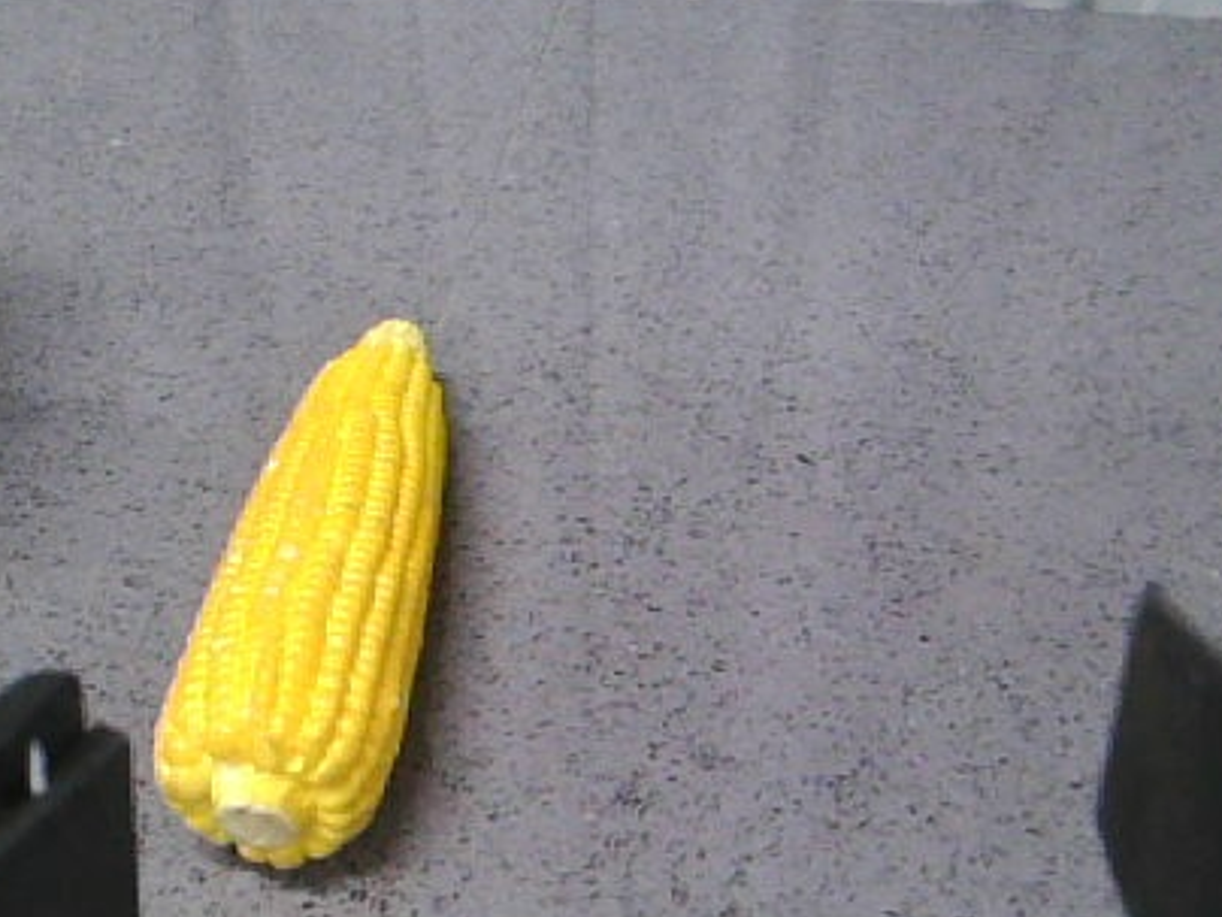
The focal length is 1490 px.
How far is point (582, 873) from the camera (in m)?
0.33
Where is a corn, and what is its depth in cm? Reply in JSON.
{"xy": [282, 718], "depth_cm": 30.5}
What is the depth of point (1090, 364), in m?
0.48
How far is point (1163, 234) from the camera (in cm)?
54.8
